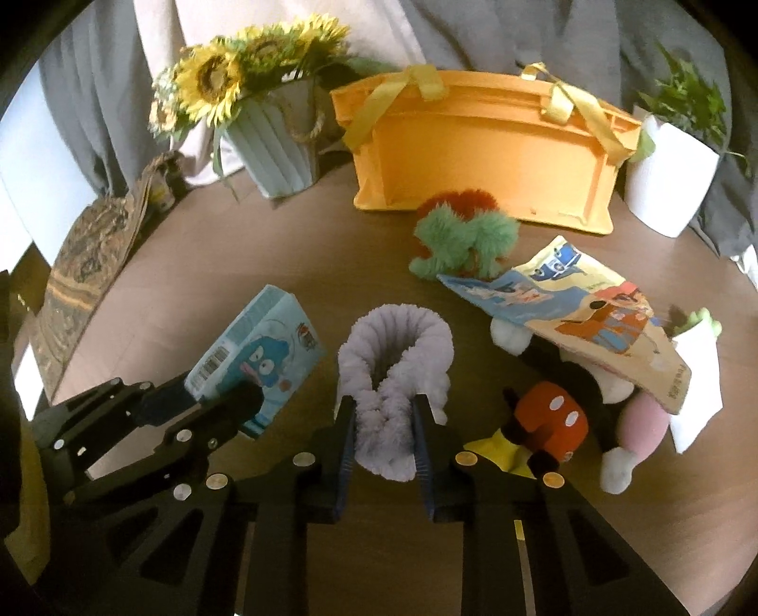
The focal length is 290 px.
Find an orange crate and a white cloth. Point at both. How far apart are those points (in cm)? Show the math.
Orange crate: pixel (488, 135), depth ≈ 20.6 cm
White cloth: pixel (388, 356), depth ≈ 14.1 cm
Gap in the image plane ≈ 20.3 cm
Depth gap = 20.6 - 14.1 = 6.5 cm
Total distance = √(gap in the image plane² + depth gap²) = √(20.3² + 6.5²) = 21.3 cm
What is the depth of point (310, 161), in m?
0.358
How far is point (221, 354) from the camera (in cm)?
11.8
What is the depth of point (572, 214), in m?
0.243
